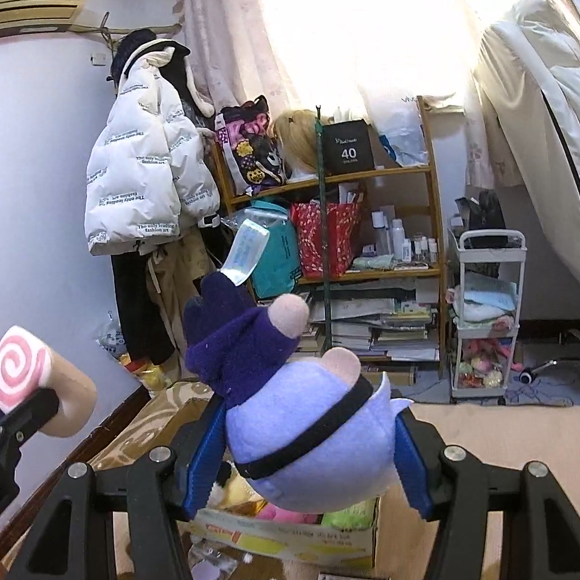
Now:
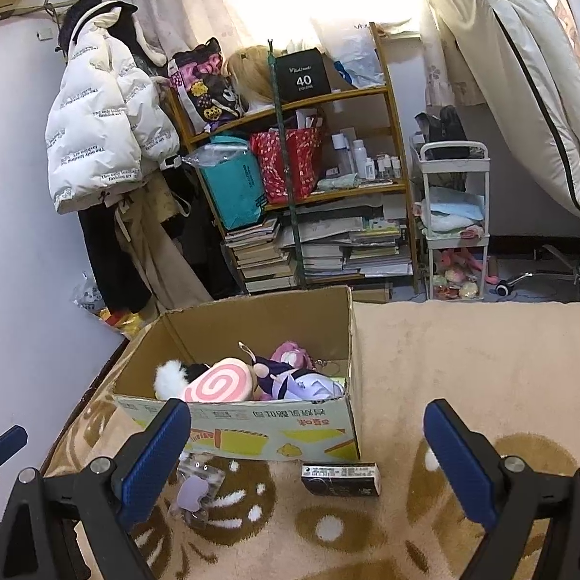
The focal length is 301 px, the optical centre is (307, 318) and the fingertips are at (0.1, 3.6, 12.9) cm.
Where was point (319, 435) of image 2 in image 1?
[340, 550]
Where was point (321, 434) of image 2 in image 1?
[342, 550]
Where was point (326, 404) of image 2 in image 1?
[353, 533]
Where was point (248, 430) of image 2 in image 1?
[269, 538]
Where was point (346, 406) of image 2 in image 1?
[372, 534]
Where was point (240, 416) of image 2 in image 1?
[264, 528]
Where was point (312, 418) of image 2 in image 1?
[336, 540]
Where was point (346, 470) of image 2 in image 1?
out of view
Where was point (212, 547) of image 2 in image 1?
out of view
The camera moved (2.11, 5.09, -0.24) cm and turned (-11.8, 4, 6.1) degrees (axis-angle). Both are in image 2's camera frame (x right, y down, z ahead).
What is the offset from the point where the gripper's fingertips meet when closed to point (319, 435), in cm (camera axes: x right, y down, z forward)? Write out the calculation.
Match in image 1: (340, 550)
Lens distortion: too large to triangulate
Depth by eye ≈ 23.4 cm
Right of the camera ≈ 1.0 cm
Down from the camera ≈ 9.6 cm
Offset = (right, down, depth) − fingertips = (1.0, 9.6, 23.4) − (0.1, 3.6, 12.9) = (0.9, 6.0, 10.5) cm
If I closed now, would that point be between the fingertips? no
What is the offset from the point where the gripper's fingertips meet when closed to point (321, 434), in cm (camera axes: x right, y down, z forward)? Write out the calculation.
Match in image 1: (342, 550)
Lens distortion: too large to triangulate
Depth by eye ≈ 23.4 cm
Right of the camera ≈ 1.2 cm
Down from the camera ≈ 9.5 cm
Offset = (right, down, depth) − fingertips = (1.2, 9.5, 23.4) − (0.1, 3.6, 12.9) = (1.1, 5.9, 10.5) cm
If I closed now, would that point be between the fingertips? no
